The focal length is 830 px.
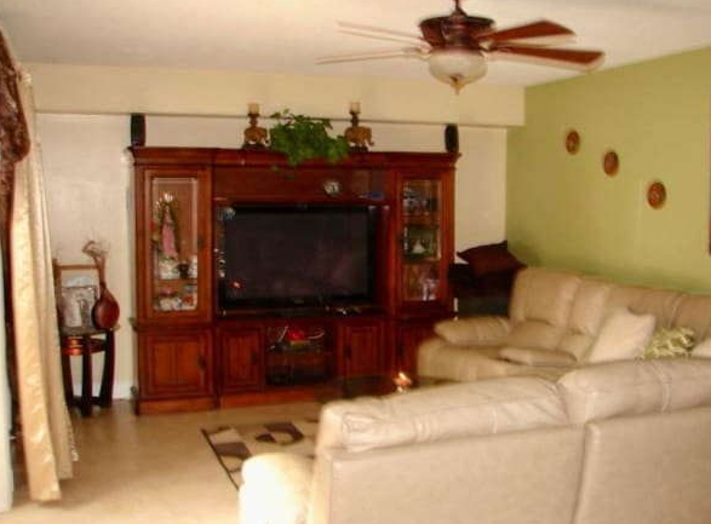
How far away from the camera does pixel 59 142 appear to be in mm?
6010

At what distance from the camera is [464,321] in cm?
605

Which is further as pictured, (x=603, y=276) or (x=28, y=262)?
(x=603, y=276)

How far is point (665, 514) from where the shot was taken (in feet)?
8.63

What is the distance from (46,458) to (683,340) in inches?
128

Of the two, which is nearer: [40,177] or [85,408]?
[40,177]

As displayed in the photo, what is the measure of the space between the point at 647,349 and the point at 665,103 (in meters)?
1.86

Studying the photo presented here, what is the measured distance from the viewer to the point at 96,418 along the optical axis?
573cm

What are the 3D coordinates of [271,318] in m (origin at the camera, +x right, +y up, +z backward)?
(-0.62, -0.42, -6.12)

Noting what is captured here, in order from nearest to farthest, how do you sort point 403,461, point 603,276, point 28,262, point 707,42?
point 403,461 → point 28,262 → point 707,42 → point 603,276

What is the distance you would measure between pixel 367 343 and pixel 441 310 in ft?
2.14

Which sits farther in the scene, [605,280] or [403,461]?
[605,280]

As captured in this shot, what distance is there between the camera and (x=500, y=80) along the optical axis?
649cm

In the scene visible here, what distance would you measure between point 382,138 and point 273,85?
1074 mm

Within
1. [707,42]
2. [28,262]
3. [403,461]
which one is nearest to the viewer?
[403,461]

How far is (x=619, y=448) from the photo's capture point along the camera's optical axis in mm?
2461

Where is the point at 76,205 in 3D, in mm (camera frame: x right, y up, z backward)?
(-2048, 418, -6076)

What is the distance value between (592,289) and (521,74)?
5.82 ft

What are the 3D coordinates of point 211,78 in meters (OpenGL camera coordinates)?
(-1.05, 1.34, -6.03)

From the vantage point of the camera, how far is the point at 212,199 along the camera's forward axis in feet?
19.4

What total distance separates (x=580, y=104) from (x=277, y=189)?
7.85 ft

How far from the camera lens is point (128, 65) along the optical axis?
5.81 meters

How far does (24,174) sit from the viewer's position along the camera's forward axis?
401 centimetres
